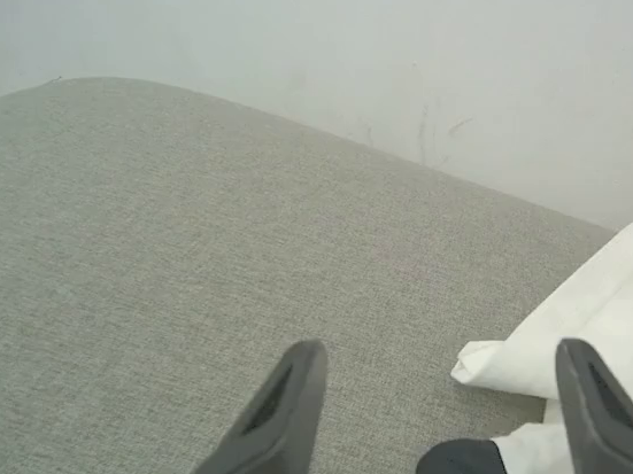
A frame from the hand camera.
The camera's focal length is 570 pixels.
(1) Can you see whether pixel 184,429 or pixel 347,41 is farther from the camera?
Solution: pixel 347,41
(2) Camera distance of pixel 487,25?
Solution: 52.8 centimeters
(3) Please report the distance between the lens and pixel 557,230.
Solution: 39.0 centimeters
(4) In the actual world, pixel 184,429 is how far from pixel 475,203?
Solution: 26.6 centimeters
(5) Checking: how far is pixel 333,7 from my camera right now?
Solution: 57.8 centimeters
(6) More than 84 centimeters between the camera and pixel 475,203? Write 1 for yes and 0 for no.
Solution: 0
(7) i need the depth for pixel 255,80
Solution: 64.9 centimeters
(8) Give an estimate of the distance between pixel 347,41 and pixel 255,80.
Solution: 11.4 centimeters
